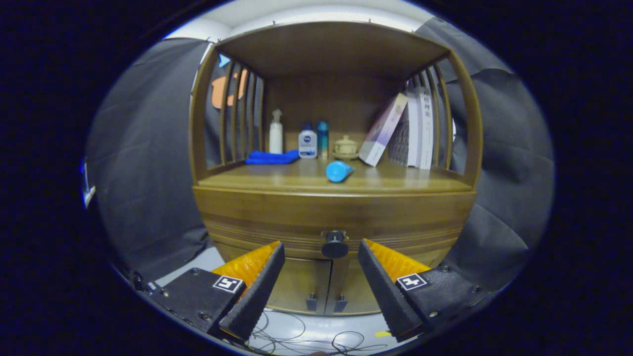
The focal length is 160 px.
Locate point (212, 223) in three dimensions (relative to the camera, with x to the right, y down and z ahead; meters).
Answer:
(-0.214, 0.098, 0.250)

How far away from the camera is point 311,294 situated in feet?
0.982

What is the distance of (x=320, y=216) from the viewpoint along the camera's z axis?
22.6 cm

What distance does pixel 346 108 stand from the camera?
50.1 centimetres

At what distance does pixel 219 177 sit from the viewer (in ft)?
0.927

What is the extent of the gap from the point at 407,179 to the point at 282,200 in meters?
0.225

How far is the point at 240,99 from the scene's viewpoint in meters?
0.375

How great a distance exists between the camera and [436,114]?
0.297 metres

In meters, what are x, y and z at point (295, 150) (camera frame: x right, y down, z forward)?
(-0.088, -0.121, 0.546)

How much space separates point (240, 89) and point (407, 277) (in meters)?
0.575

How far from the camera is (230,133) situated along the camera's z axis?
0.367m

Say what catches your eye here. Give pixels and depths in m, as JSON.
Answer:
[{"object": "drawer", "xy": [331, 225], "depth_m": 0.229}, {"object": "folded blue cloth", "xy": [272, 157], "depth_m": 0.424}, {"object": "blue tube", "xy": [339, 171], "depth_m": 0.236}, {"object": "countertop", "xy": [277, 180], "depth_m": 0.267}, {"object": "small lidded pot", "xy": [345, 147], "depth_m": 0.464}]

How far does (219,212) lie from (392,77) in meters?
0.698

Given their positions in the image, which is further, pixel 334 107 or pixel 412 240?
pixel 334 107

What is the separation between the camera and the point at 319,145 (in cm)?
52.6

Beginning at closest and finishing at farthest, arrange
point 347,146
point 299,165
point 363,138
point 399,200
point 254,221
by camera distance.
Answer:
point 399,200, point 254,221, point 299,165, point 347,146, point 363,138

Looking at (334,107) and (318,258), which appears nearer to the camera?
(318,258)

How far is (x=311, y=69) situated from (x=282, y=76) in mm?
124
